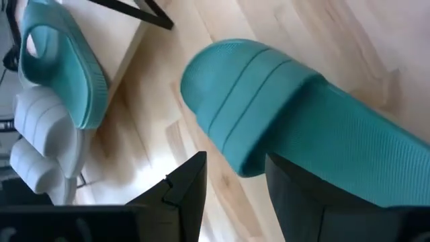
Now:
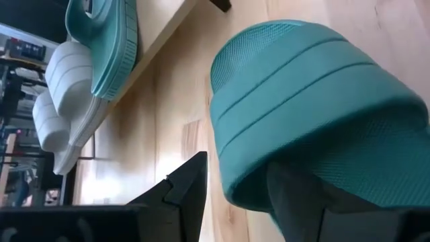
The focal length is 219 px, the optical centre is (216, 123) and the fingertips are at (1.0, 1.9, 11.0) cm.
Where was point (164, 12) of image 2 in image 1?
[119, 43]
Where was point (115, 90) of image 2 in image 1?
[98, 118]
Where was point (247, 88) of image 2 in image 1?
[221, 100]
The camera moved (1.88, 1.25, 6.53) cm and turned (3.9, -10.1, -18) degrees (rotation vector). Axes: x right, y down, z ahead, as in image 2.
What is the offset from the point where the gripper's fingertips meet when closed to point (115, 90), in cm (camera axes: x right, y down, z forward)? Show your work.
Same point in image 1: (98, 118)
Lens distortion: small
With the camera's turn undone = (98, 118) rotated by (-3.9, 10.1, 18) degrees = (148, 105)
Disparity in x = 148 - 115 = 33 px
Pixels from centre = 148 - 216 = -68 px
Depth = (focal length · move right - pixels from centre · move ahead) / disparity = (219 · 1.88 - (-68) · 6.53) / 33 = (411.72 - (-444.04)) / 33 = 855.76 / 33 = 25.9 cm
Right of the camera ≈ -12.1 cm
Down from the camera ≈ -3.9 cm
Offset = (right, down, depth) - fingertips = (-12.1, -3.9, 25.9) - (1.0, 1.9, 11.0) = (-13.1, -5.8, 14.9) cm
Between the fingers? no
